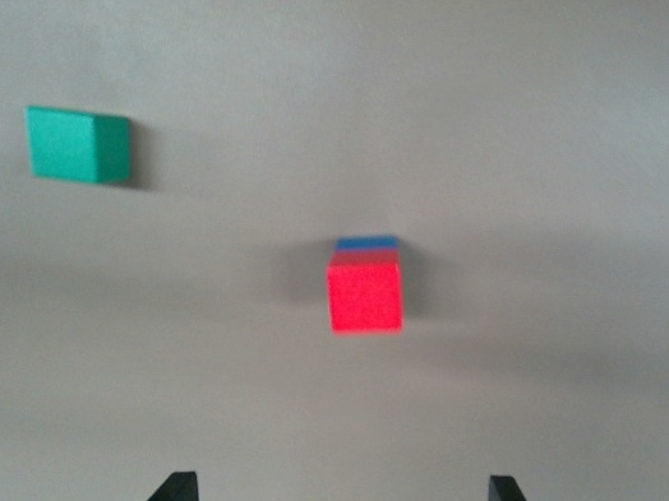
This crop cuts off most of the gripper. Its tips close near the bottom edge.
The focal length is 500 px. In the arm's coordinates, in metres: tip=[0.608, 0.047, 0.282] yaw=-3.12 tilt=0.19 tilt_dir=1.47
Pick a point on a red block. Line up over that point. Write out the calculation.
Red block: at (367, 293)
Going straight down, the gripper lands at: (368, 313)
Gap right in the image ≈ -0.001 m
Gap up in the image ≈ 0.013 m
Image right, in the arm's axes = (cos(yaw), sin(yaw)) = (cos(-3.12), sin(-3.12)) = (-1.000, -0.022)
Image up, in the arm's axes = (-sin(yaw), cos(yaw)) = (0.022, -1.000)
Move = gap right · image right + gap up · image up = -0.001 · (-1.000, -0.022) + 0.013 · (0.022, -1.000) = (0.001, -0.013) m
Target = tip + move = (0.608, 0.047) + (0.001, -0.013) = (0.609, 0.034) m
Distance to move = √(0.001² + (-0.013)²) = 0.013 m
Lined up to begin with (within 0.02 m)? 0.013 < 0.02, so yes
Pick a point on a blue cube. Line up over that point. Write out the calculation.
Blue cube: at (367, 241)
Going straight down, the gripper lands at: (368, 313)
Gap right in the image ≈ -0.004 m
Gap up in the image ≈ 0.034 m
Image right, in the arm's axes = (cos(yaw), sin(yaw)) = (cos(-3.12), sin(-3.12)) = (-1.000, -0.022)
Image up, in the arm's axes = (-sin(yaw), cos(yaw)) = (0.022, -1.000)
Move = gap right · image right + gap up · image up = -0.004 · (-1.000, -0.022) + 0.034 · (0.022, -1.000) = (0.005, -0.034) m
Target = tip + move = (0.608, 0.047) + (0.005, -0.034) = (0.613, 0.013) m
Distance to move = √(0.005² + (-0.034)²) = 0.034 m
Lined up to begin with (within 0.02 m)? 0.034 ≥ 0.02, so no
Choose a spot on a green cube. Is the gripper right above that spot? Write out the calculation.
Green cube: at (78, 143)
Going straight down, the gripper lands at: (368, 313)
Gap right in the image ≈ -0.206 m
Gap up in the image ≈ 0.114 m
Image right, in the arm's axes = (cos(yaw), sin(yaw)) = (cos(-3.12), sin(-3.12)) = (-1.000, -0.022)
Image up, in the arm's axes = (-sin(yaw), cos(yaw)) = (0.022, -1.000)
Move = gap right · image right + gap up · image up = -0.206 · (-1.000, -0.022) + 0.114 · (0.022, -1.000) = (0.209, -0.109) m
Target = tip + move = (0.608, 0.047) + (0.209, -0.109) = (0.817, -0.062) m
Distance to move = √(0.209² + (-0.109)²) = 0.236 m
Lined up (within 0.02 m)? 0.236 ≥ 0.02, so no
